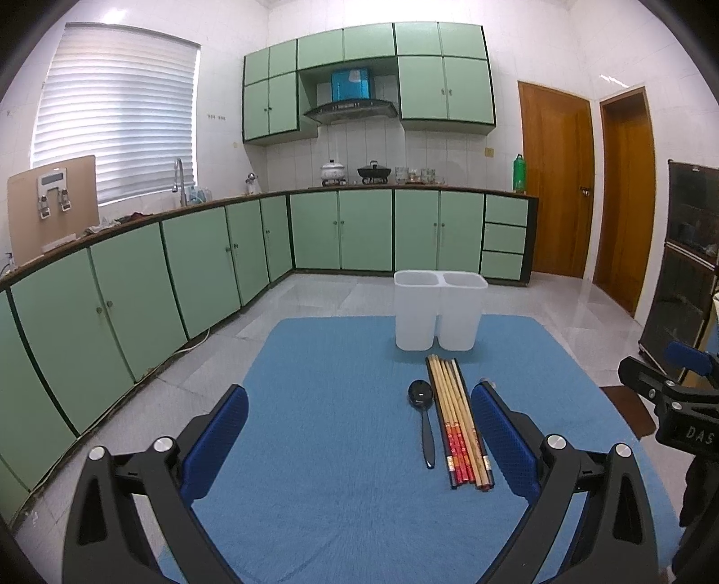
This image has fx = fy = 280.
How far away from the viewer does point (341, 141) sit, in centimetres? 237.4 centimetres
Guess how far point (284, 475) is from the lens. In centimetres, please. 24.8 centimetres
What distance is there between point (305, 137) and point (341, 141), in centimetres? 37.6 centimetres
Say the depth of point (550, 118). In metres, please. 1.705 metres
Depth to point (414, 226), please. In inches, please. 81.6 inches
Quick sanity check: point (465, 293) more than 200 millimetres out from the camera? yes
